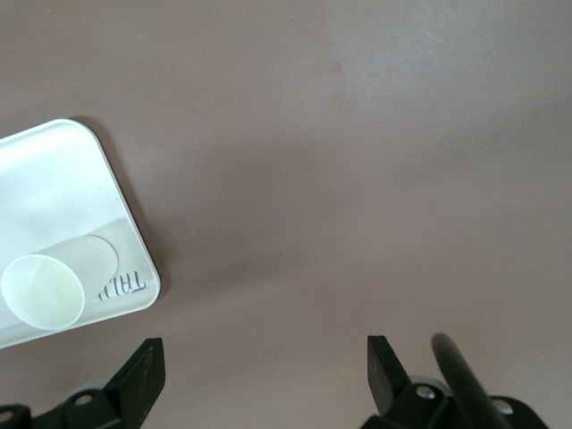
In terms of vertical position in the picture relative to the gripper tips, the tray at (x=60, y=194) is further up.
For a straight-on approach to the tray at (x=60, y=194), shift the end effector 233mm to the left and 59mm up.
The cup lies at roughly 352mm from the camera.
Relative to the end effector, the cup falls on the left.
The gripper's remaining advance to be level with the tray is 218mm.
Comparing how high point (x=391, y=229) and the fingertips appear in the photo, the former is higher.
